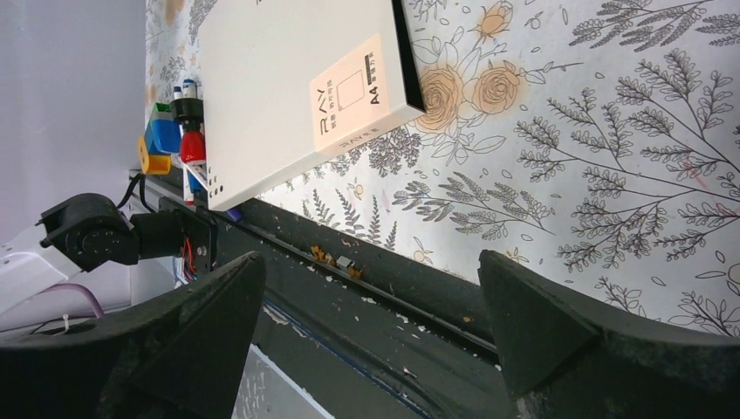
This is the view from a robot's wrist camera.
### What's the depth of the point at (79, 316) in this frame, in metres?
0.721 m

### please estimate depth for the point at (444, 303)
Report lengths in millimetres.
269 mm

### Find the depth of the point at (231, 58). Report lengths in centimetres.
40.9 cm

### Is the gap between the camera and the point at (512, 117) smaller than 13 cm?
No

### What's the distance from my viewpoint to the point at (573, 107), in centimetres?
18.6 cm

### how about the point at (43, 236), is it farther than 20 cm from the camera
Yes

